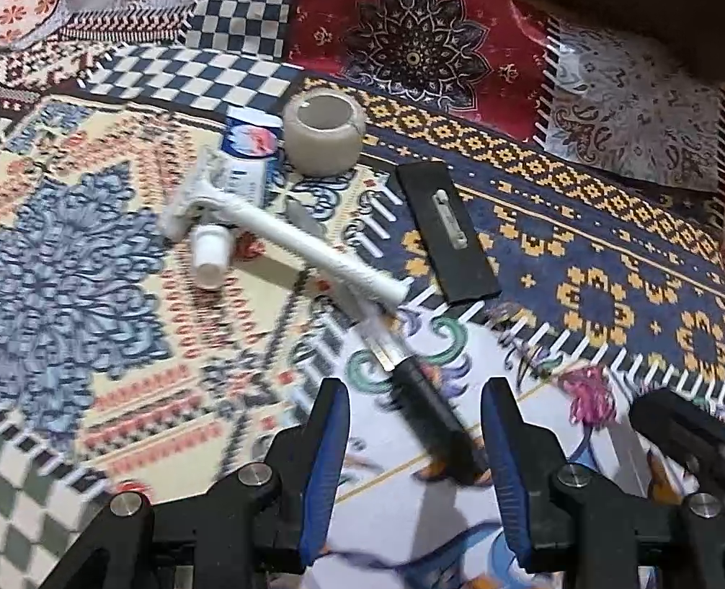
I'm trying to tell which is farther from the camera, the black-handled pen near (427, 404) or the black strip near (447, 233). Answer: black strip
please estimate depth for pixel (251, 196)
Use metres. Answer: 0.172
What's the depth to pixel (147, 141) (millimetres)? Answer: 198
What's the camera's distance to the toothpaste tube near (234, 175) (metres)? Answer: 0.179
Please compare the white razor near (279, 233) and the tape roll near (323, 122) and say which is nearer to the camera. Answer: white razor
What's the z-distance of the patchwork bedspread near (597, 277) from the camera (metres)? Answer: 0.187
